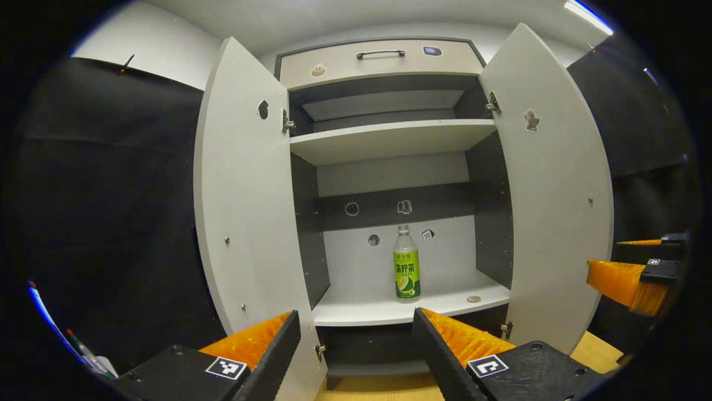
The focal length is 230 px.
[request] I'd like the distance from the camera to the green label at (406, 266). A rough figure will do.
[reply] 52 cm
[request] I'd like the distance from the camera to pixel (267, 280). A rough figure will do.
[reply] 31 cm
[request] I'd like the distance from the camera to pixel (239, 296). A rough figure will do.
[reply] 23 cm
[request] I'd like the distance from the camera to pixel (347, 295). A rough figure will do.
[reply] 59 cm
